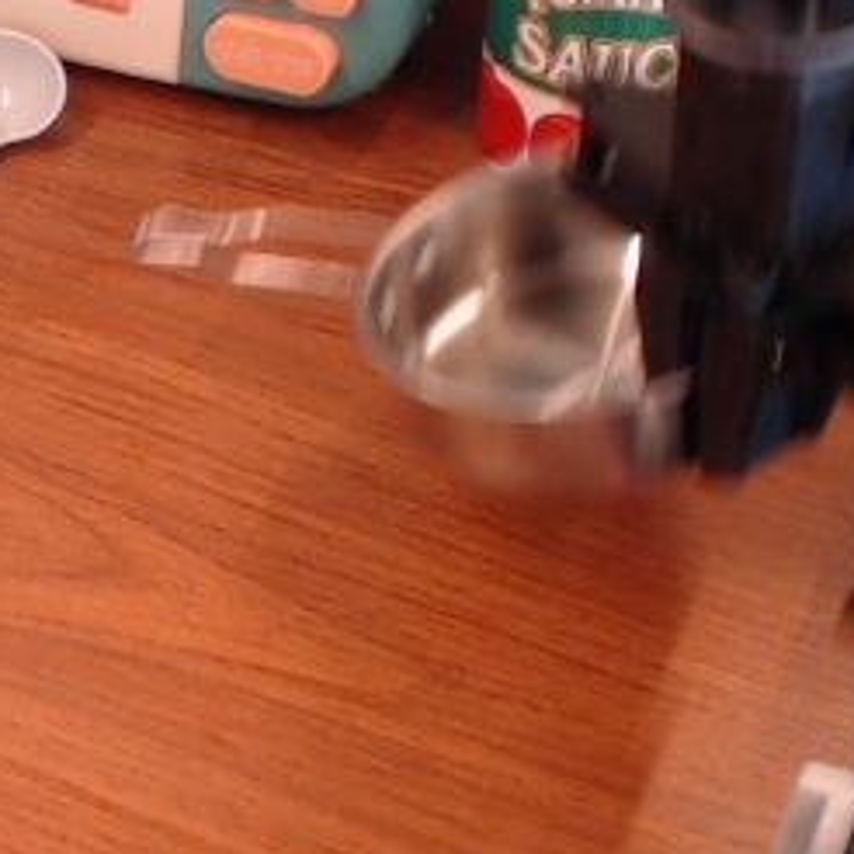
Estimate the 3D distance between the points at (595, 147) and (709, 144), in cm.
5.0
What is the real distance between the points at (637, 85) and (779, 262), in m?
0.055
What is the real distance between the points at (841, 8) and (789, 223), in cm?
4.5
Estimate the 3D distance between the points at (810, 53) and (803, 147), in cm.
2.2
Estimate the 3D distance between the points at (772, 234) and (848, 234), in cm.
1.5
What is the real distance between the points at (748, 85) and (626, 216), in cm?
6.6
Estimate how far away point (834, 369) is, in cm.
38.8
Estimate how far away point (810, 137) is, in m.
0.357
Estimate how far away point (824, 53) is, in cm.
33.9
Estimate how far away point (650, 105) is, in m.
0.405
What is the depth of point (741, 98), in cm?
36.0
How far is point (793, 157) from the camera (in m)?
0.359
